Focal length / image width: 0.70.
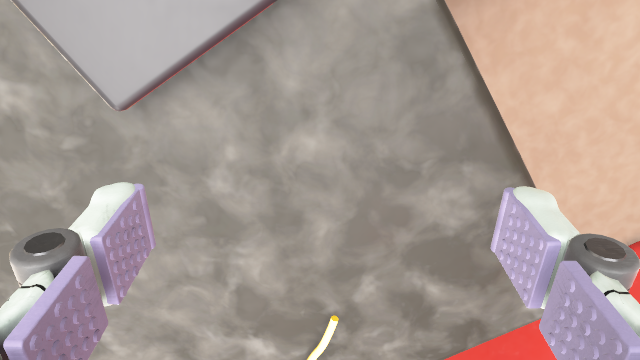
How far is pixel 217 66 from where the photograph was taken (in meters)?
0.335

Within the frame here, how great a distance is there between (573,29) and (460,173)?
85.8 cm

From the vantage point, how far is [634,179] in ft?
3.992

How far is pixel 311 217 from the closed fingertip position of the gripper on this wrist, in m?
0.262

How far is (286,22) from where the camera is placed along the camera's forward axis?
1.050 feet

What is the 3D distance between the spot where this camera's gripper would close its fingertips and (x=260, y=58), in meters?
0.222

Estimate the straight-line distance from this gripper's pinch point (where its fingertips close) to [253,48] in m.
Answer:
0.222

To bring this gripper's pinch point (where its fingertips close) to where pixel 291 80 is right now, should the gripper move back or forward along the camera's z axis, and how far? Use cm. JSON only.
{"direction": "forward", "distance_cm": 20.1}

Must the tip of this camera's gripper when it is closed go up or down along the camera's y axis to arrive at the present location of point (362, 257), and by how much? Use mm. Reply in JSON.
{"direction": "down", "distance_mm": 62}

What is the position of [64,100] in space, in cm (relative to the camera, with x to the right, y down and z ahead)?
(-19.6, -6.1, 34.6)

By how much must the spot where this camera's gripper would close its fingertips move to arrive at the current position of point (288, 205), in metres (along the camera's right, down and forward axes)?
(-0.029, 0.012, 0.255)

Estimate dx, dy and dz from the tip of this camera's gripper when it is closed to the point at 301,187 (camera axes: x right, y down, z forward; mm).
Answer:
(-17, -4, 246)

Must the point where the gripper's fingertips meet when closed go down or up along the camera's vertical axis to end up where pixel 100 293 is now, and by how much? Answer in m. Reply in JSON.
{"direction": "down", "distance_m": 0.019}

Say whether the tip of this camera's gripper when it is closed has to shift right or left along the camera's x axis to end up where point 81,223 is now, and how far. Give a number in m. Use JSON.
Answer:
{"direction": "left", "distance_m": 0.062}

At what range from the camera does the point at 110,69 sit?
307 mm

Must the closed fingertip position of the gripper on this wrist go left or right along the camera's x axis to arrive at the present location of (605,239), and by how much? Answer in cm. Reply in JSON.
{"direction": "right", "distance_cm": 6.8}

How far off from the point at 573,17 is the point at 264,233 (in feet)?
3.142

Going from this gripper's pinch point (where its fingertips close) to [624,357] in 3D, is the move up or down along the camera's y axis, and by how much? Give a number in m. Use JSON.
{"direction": "down", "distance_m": 0.022}

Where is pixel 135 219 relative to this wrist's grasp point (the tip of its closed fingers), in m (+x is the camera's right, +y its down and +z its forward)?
(-0.054, 0.000, -0.011)

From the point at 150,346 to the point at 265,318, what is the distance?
0.130 m
